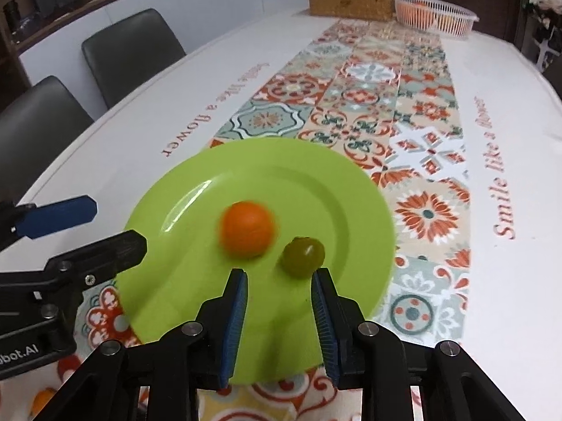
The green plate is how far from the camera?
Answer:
9.3 inches
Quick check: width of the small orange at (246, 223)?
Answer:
1.5 inches
